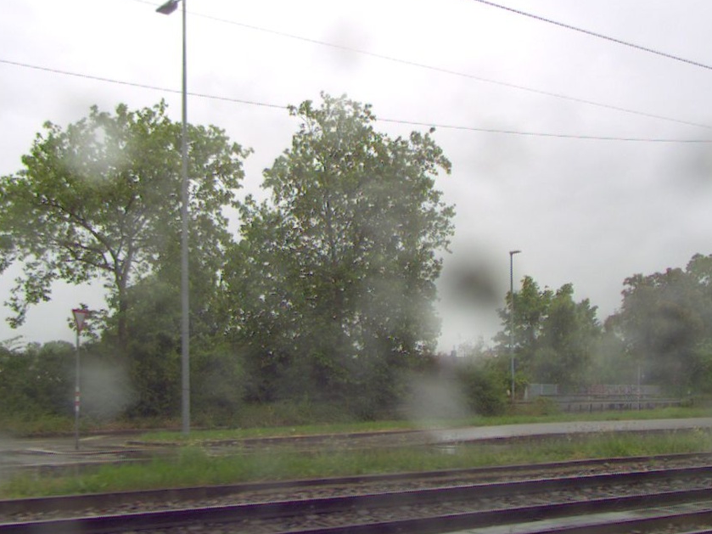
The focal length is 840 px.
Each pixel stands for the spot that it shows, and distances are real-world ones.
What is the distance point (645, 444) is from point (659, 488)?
4.74m

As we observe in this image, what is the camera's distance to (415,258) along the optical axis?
3785 cm

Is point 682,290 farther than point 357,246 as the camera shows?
Yes

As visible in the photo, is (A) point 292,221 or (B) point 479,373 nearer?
(A) point 292,221

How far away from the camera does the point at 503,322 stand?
52617 millimetres

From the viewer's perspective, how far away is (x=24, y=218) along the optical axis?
29.1 metres

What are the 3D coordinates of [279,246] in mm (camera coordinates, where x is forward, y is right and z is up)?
(36662, -3388, 832)

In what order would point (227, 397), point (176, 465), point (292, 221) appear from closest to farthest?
point (176, 465) → point (227, 397) → point (292, 221)

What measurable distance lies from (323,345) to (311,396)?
2.39m

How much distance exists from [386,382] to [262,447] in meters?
27.1

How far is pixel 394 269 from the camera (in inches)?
1504

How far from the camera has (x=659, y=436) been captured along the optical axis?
578 inches

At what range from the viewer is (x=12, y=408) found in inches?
1045

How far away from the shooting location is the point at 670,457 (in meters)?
13.5

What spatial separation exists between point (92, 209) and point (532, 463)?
21905 mm

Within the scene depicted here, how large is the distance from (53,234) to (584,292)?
111 feet

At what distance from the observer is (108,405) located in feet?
94.0

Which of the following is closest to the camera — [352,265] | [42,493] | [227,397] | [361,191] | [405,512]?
[405,512]

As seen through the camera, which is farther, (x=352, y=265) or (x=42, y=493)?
(x=352, y=265)

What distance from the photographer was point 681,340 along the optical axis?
209ft

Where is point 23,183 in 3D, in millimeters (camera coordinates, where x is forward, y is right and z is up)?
(26542, -10736, 2591)

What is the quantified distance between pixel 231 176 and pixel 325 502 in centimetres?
2219

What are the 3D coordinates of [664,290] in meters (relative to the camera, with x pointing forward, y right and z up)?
(66.19, 23.28, -1.90)
